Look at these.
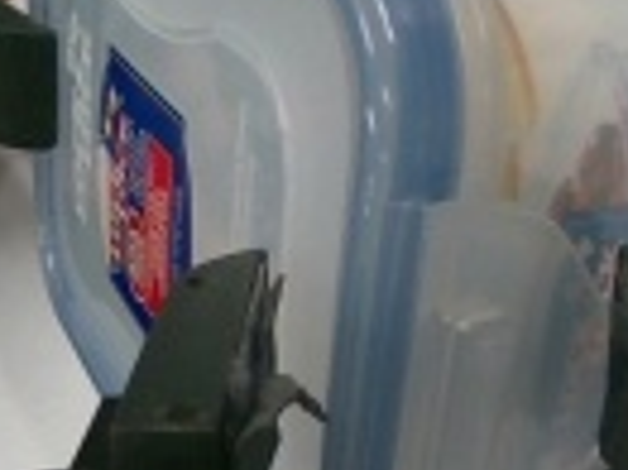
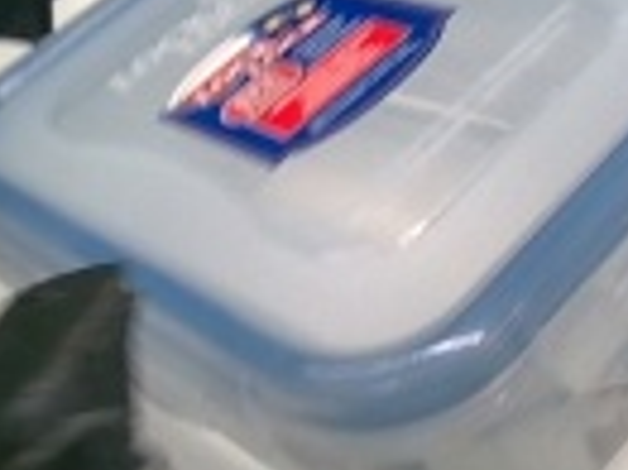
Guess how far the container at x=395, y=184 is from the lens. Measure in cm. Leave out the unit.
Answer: 12.9
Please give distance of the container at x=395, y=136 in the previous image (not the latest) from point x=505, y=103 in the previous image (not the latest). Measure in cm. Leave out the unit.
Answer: 1.2
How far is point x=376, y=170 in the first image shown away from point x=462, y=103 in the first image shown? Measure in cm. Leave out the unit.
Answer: 0.9
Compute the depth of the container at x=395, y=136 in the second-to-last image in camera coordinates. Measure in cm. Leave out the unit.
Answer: 8.4
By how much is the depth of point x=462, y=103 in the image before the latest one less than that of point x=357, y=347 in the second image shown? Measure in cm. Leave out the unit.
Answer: 2.6
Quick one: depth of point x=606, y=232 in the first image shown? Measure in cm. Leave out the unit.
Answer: 10.9
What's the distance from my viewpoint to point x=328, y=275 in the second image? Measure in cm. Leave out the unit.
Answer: 12.1
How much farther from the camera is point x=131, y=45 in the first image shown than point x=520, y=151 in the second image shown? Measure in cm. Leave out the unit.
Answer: 2.9
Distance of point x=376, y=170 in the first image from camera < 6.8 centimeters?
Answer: No
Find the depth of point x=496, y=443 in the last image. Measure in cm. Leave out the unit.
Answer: 11.9
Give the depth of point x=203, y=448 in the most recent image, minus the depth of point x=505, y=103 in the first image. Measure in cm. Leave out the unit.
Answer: 8.5
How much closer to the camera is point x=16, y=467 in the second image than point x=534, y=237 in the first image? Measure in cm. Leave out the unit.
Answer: 2.6
